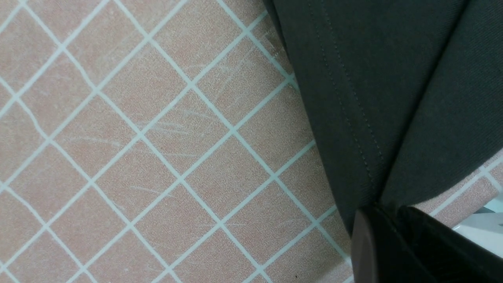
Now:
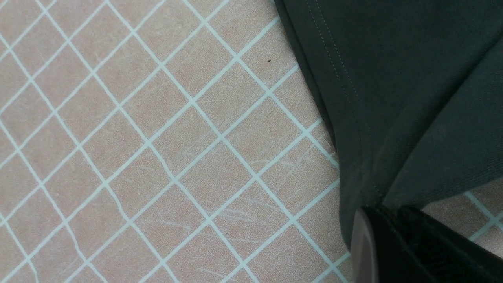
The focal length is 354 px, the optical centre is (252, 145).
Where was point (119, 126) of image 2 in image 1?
[25, 28]
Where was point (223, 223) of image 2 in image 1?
[157, 138]
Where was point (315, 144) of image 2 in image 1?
[257, 45]
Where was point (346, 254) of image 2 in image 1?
[290, 162]
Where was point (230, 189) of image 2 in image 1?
[163, 99]
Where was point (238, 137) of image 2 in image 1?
[169, 38]
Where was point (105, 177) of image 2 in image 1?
[15, 90]
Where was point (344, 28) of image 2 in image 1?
out of view
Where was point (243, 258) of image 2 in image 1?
[181, 173]
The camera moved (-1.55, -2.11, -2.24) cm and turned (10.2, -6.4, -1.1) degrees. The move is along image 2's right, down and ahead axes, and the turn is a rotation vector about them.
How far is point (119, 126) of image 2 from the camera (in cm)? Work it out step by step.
Same point in image 1: (25, 28)
Lens distortion: small
With the camera's turn undone = (25, 28) rotated by (-10.2, 6.4, 1.1) degrees = (86, 96)
Shift in x = 86 − 119 = -33 px
Pixels from centre = 86 − 252 = -166 px
Depth = (focal length × move right − pixels from centre × move ahead) / shift = (354 × (-1.55) − (-166) × (-2.24)) / (-33) = (-548.7 − 371.84) / (-33) = -920.54 / (-33) = 27.9 cm
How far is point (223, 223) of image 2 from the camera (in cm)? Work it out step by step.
Same point in image 1: (157, 138)
Lens distortion: small
With the camera's turn undone = (157, 138) rotated by (-10.2, 6.4, 1.1) degrees = (197, 200)
Shift in x = 197 − 223 = -26 px
Pixels from centre = 197 − 252 = -55 px
Depth = (focal length × move right − pixels from centre × move ahead) / shift = (354 × (-1.55) − (-55) × (-2.24)) / (-26) = (-548.7 − 123.2) / (-26) = -671.9 / (-26) = 25.8 cm
